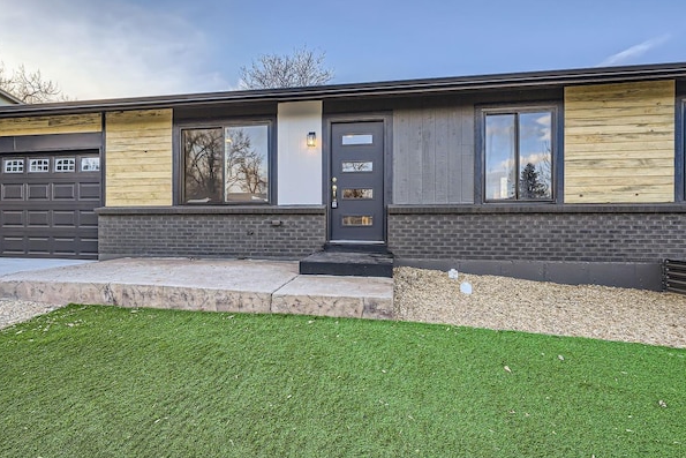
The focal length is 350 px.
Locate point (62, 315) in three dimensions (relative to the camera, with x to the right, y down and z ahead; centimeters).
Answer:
(-268, 83, 324)

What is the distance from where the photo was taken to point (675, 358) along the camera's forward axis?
2625mm

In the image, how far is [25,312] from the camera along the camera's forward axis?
3.36 meters

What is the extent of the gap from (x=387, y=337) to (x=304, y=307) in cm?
86

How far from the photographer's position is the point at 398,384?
2102mm

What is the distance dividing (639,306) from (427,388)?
3.76 meters

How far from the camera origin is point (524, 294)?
4.49m

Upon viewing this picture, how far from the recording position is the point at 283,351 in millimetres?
2498

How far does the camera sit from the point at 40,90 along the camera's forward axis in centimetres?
1566

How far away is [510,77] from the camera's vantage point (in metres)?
5.07

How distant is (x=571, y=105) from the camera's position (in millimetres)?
5353

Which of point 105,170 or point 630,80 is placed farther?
point 105,170

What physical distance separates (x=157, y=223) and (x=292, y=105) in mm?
3212

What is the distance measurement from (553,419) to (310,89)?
5256 mm

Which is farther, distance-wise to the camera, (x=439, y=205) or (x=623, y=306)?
(x=439, y=205)

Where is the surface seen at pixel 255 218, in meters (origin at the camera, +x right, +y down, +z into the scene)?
(-1.52, -0.18, 5.99)

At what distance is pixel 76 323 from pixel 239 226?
317cm

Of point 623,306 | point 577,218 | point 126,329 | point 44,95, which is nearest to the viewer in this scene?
point 126,329

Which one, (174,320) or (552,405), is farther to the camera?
(174,320)

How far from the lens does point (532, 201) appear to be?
5.49m

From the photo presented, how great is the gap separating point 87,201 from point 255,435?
6805 mm

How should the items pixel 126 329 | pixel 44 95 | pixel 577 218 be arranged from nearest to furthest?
pixel 126 329 < pixel 577 218 < pixel 44 95

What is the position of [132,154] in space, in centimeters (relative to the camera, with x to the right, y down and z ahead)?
(-388, -138, 631)
